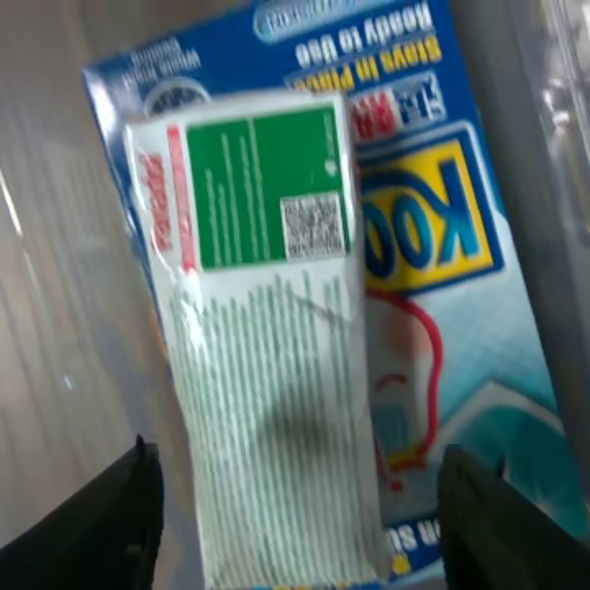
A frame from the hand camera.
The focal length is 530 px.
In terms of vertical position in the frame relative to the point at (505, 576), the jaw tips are further up.
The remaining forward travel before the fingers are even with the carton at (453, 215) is 0.07 m.
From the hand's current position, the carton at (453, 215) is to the right.
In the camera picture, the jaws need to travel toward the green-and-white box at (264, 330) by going up.
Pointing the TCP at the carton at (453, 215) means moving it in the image up.
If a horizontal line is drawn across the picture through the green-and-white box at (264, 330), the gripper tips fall below it.
